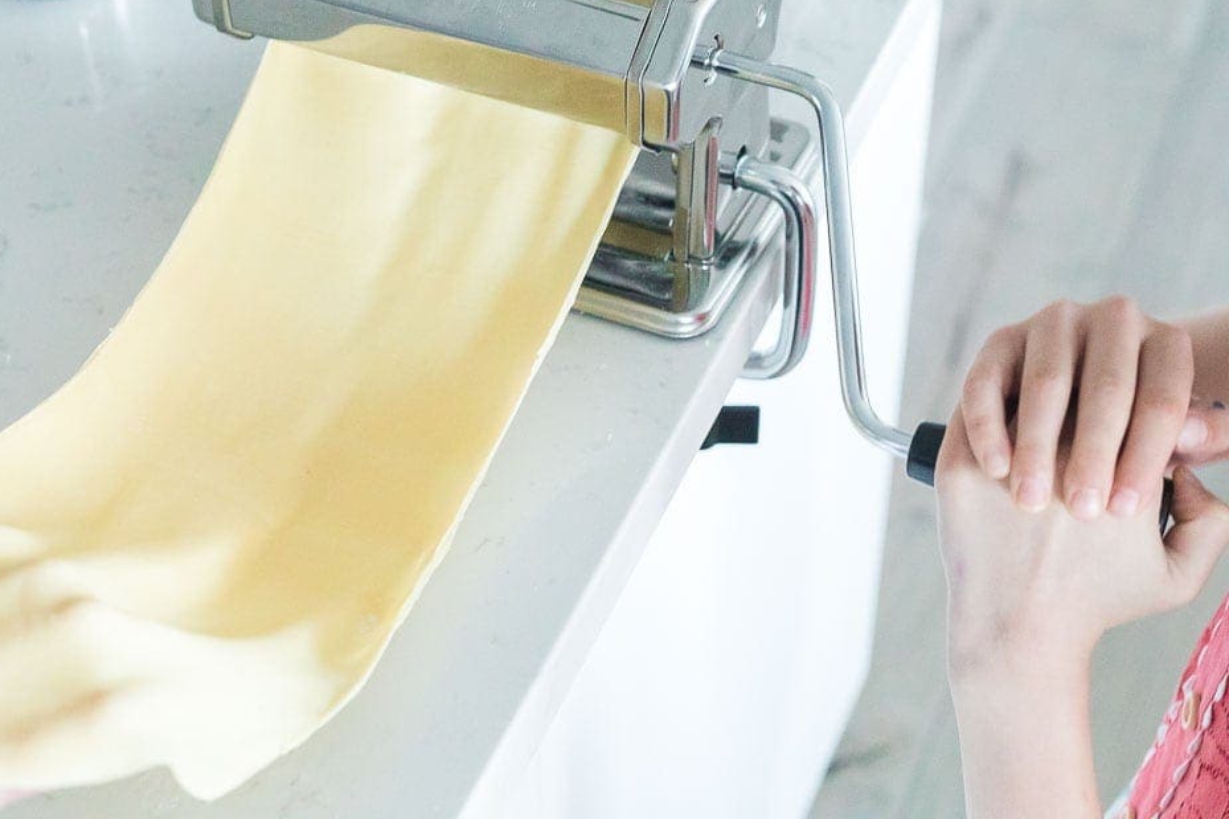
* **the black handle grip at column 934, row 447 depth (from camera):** 0.792 meters.
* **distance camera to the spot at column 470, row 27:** 0.756 meters.
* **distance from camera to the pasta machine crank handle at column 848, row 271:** 0.814 meters.
